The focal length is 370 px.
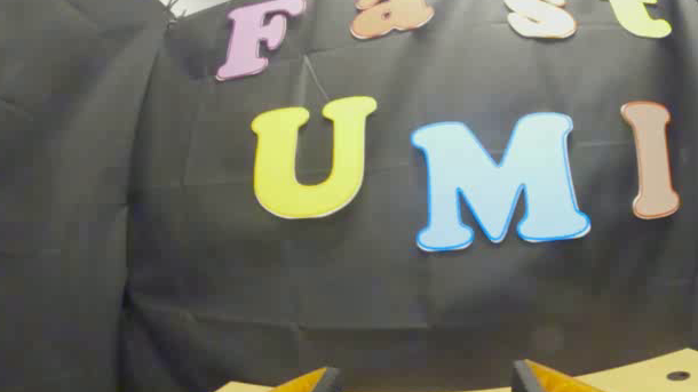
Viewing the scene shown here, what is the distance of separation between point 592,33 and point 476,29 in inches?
12.24

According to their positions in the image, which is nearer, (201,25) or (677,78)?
(677,78)

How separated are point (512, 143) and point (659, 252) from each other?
1.472 feet

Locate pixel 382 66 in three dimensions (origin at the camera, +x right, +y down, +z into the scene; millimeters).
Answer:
(76, -383, 901)

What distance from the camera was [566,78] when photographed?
2.351ft

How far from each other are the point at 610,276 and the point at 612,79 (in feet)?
1.748

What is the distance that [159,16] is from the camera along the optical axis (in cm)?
125.9

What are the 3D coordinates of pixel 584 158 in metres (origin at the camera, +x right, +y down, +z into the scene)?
(0.506, -0.099, 0.673)

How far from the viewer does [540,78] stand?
2.446 ft

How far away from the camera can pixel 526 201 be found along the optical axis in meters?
0.712

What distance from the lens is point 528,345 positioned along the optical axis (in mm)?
660

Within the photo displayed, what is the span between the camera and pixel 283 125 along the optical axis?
93.2cm

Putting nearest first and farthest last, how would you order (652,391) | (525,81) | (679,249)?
1. (652,391)
2. (679,249)
3. (525,81)

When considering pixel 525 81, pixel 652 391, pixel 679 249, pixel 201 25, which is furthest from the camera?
pixel 201 25

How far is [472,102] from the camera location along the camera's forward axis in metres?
0.803

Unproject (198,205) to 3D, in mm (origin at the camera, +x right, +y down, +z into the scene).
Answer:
(-427, 26, 972)

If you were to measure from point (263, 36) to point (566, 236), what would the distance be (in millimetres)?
1083

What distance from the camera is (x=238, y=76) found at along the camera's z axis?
1046 mm

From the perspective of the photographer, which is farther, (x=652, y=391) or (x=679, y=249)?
(x=679, y=249)

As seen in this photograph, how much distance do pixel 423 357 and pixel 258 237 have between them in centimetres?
51.2

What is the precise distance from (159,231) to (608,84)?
1295 mm

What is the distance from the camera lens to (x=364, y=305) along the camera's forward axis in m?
0.793
